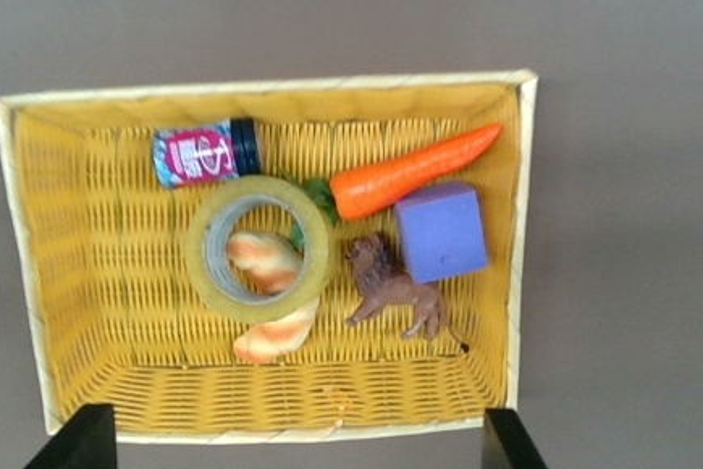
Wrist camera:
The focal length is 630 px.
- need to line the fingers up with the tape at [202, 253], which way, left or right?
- Left
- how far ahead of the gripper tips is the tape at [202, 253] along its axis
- 0.315 meters
